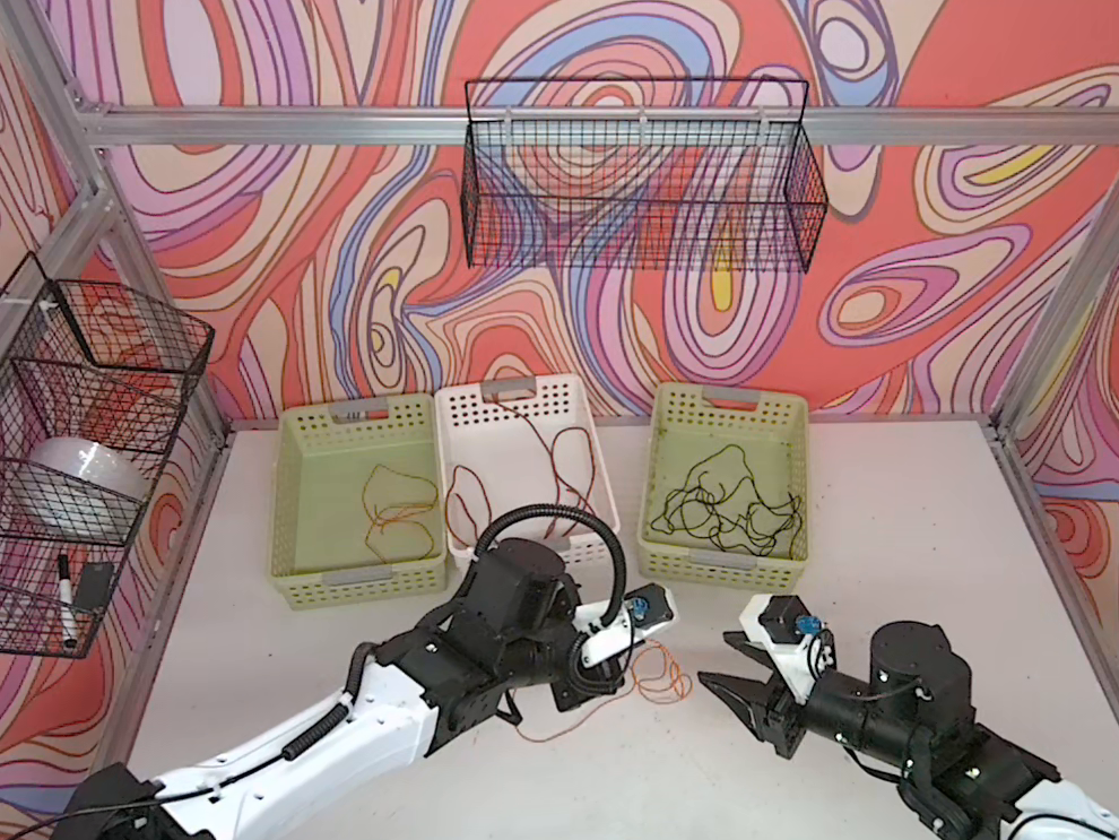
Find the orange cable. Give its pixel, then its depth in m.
(402, 521), 1.097 m
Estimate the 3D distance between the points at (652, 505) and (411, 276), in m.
0.443
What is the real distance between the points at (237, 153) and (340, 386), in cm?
35.1
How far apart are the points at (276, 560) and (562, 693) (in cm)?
43.5
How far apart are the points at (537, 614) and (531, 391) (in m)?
0.616
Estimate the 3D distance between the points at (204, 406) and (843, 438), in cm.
94.8
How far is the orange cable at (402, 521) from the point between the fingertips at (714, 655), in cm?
49.4
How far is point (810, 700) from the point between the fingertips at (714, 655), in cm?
11.1
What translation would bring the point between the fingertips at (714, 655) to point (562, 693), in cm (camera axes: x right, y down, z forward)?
-14.3, 2.6, -4.3
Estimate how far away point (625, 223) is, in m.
1.047
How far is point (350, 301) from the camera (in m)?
1.125
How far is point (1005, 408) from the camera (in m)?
1.268
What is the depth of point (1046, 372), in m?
1.199
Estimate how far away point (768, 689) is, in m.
0.700
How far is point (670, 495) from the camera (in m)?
1.137
